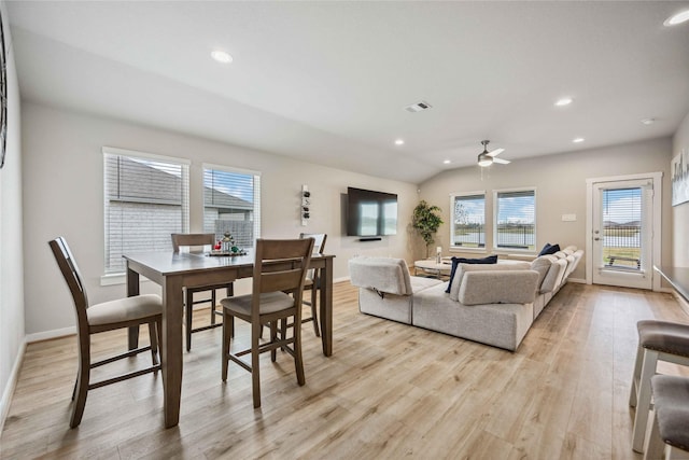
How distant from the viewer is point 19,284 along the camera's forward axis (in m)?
2.57

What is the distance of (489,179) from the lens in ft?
22.9

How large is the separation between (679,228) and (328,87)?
5.40 meters

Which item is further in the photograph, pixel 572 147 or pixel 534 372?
pixel 572 147

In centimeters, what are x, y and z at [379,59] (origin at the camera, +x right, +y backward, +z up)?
(31, -260, 151)

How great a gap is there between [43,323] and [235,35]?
3.32m

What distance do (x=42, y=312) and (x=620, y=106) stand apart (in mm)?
6925

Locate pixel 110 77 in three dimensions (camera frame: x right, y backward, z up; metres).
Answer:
(-2.16, -2.70, 1.41)

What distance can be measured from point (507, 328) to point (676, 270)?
119 cm

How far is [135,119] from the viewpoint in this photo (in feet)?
11.1

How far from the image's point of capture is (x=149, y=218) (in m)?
3.64

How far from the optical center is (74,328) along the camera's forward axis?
3129 mm

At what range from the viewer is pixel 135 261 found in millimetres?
2127

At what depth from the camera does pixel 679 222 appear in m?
4.26

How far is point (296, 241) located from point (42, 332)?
9.80 feet

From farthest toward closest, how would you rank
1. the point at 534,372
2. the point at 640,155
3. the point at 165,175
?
the point at 640,155
the point at 165,175
the point at 534,372

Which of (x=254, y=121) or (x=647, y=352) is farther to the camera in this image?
(x=254, y=121)

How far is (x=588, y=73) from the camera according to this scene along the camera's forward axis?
9.29 feet

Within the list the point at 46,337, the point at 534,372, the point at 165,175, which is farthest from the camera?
the point at 165,175

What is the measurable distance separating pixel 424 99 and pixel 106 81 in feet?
10.7

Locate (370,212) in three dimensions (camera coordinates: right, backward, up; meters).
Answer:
(0.59, -6.59, 0.39)

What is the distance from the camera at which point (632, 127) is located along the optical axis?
447 cm

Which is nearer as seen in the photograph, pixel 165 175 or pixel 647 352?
pixel 647 352
